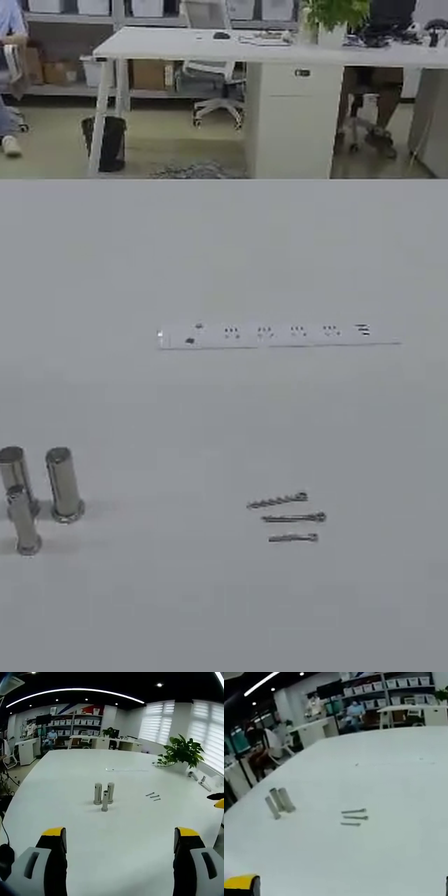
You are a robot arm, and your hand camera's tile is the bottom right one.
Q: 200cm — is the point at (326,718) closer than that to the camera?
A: no
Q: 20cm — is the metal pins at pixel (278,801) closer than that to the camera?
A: no
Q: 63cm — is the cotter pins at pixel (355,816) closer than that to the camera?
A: yes
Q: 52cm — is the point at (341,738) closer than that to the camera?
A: no
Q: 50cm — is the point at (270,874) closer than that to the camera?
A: yes
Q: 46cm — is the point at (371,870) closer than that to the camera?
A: yes
